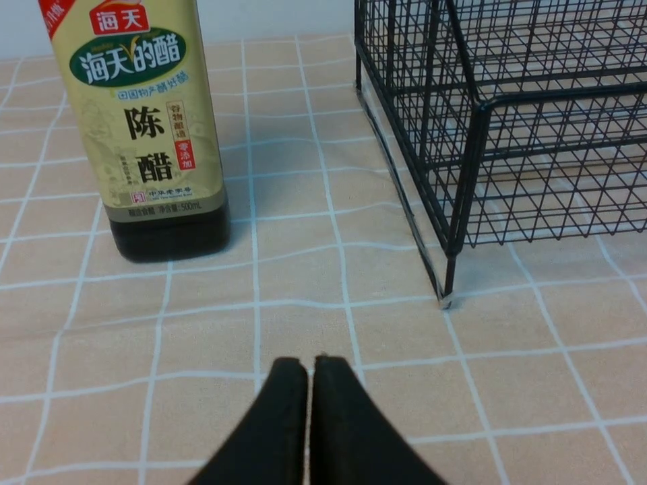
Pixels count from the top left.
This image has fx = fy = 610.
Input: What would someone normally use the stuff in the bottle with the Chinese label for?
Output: It is vinegar, normally used to season food or as a dipping sauce.
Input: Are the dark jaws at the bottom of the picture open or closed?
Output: They look closed, with the two tips nearly touching.
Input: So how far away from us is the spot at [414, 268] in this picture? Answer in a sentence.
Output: The camera sees the spot at [414, 268] at a depth of 32.6 centimetres.
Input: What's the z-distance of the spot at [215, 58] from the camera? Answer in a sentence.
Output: Judging by eye, the spot at [215, 58] is 52.2 centimetres from the camera.
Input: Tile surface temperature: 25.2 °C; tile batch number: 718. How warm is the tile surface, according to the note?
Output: 25.2 °C
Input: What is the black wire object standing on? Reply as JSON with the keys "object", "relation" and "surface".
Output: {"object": "black wire object", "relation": "on", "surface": "tiled surface"}
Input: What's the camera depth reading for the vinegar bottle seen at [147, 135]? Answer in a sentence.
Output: The distance from the camera to the vinegar bottle seen at [147, 135] is 27.2 centimetres.
